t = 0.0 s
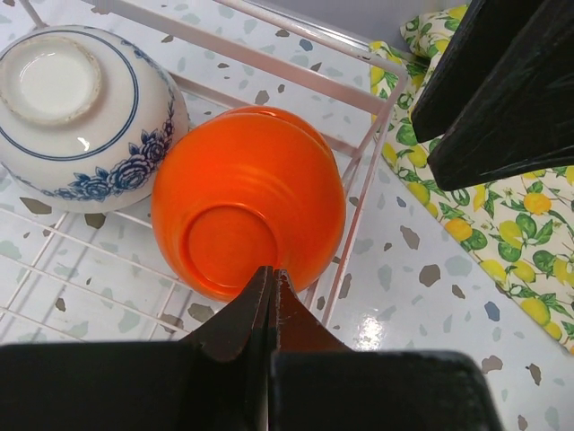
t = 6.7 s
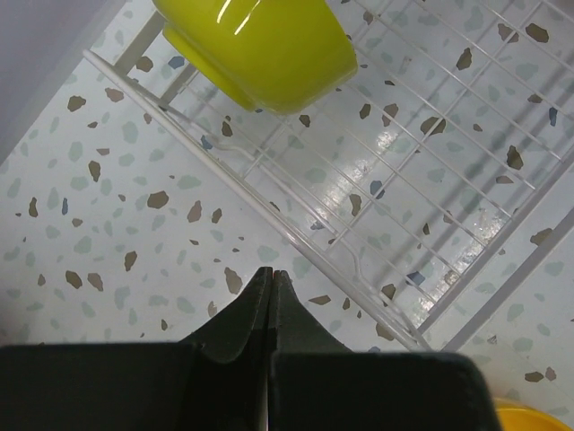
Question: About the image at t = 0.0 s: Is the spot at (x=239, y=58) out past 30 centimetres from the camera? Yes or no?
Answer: no

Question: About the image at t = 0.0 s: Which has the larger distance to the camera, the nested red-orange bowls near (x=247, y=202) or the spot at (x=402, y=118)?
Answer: spot at (x=402, y=118)

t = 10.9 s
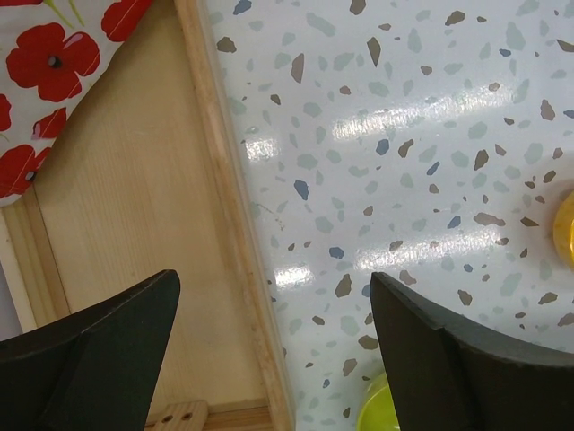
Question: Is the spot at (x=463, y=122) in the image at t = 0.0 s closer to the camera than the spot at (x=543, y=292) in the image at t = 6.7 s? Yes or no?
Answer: yes

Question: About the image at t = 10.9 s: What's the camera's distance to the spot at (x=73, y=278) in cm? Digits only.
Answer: 37.4

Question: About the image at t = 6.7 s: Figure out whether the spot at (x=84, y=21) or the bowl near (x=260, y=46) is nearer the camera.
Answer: bowl near (x=260, y=46)

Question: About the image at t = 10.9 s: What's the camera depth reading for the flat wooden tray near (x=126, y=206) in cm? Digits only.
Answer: 36.0

